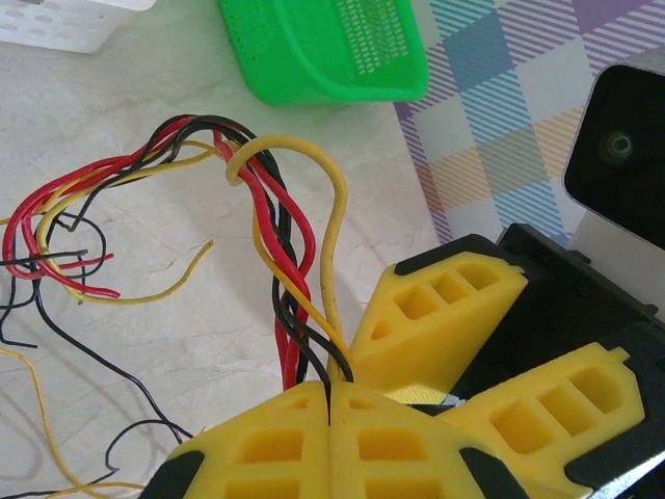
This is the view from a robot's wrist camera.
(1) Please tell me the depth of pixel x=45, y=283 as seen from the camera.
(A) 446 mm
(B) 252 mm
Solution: B
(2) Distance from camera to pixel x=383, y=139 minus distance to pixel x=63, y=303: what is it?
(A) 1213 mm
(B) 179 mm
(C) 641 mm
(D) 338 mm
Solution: D
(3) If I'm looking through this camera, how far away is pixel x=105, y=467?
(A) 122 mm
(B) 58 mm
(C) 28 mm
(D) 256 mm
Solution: D
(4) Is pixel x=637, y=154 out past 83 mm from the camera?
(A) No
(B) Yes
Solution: B
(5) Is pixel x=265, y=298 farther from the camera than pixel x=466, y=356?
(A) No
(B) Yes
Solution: B
